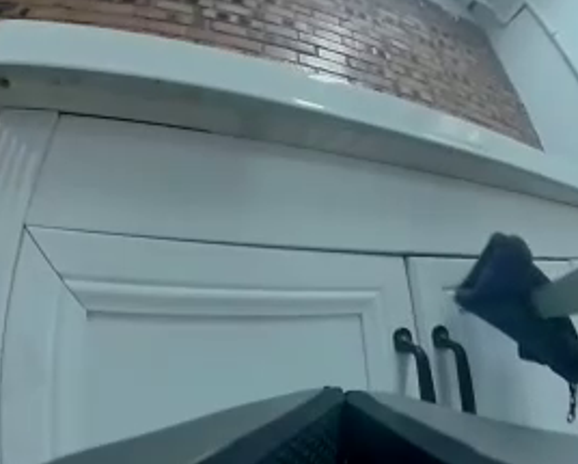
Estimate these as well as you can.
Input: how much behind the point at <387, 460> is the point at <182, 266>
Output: 0.138 metres
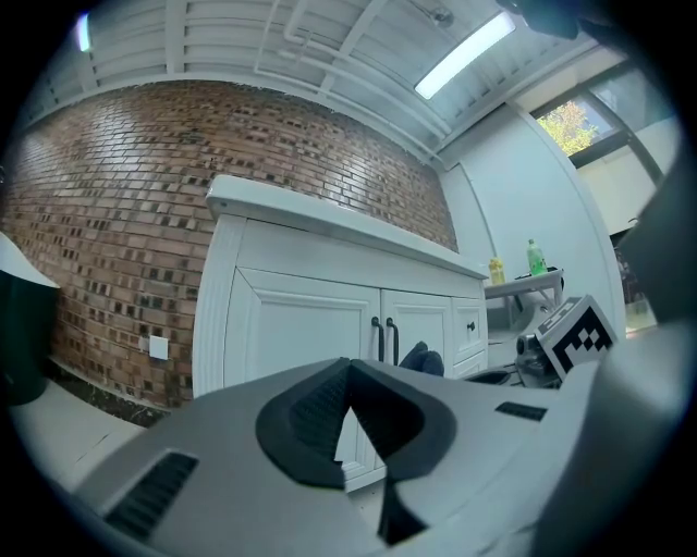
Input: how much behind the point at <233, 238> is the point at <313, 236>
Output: 0.071 metres
